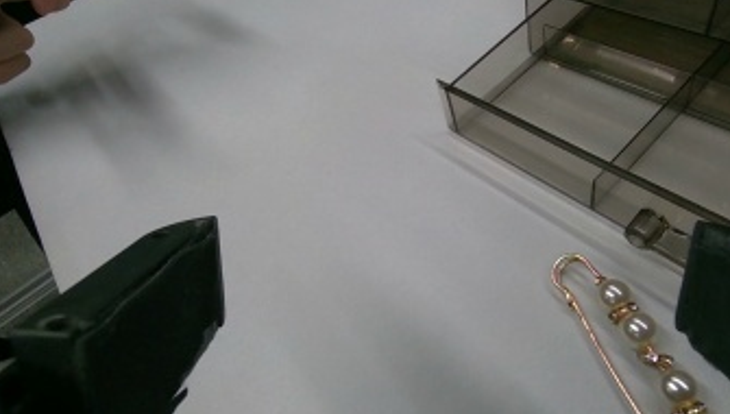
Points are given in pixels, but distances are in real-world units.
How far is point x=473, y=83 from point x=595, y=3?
Straight line: 6.1 cm.

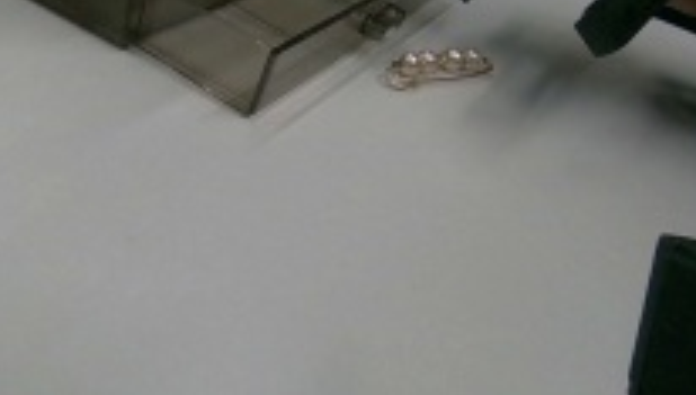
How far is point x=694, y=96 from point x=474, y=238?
Straight line: 26.8 cm.

